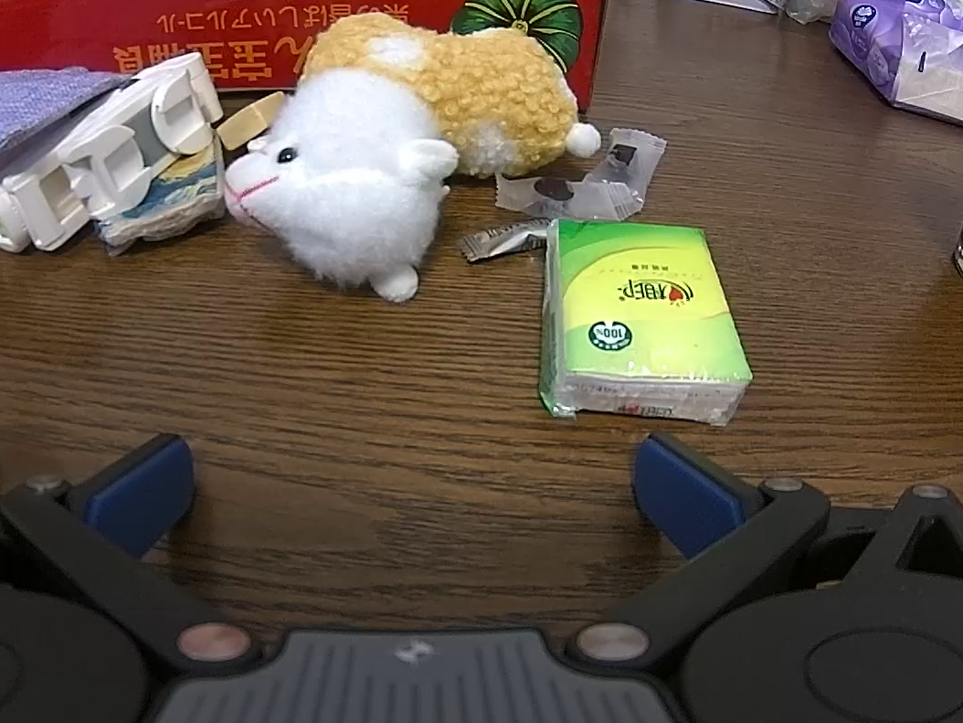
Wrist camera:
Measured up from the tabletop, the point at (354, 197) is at 4 cm.
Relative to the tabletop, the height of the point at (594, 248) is 2 cm.
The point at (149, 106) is 4 cm above the tabletop.
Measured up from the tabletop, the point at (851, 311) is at 0 cm.
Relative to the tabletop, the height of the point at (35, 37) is 5 cm.
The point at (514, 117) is 3 cm above the tabletop.
